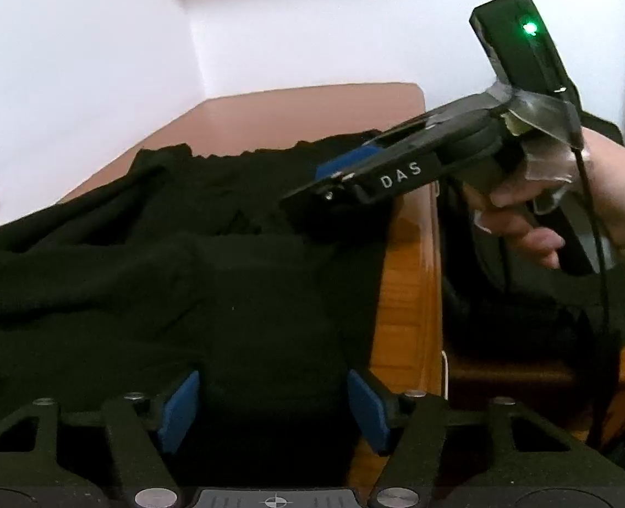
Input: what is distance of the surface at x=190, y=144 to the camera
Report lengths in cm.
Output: Somewhere near 53.5 centimetres.
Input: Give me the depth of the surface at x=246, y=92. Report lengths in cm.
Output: It's roughly 78.3 centimetres from the lens.
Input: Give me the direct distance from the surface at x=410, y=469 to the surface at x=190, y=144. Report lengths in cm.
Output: About 53.7 centimetres apart.
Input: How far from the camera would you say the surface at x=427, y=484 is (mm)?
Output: I'd estimate 62 millimetres.
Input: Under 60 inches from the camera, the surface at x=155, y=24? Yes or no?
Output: yes
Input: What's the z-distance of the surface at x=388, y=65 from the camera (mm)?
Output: The depth is 710 millimetres.
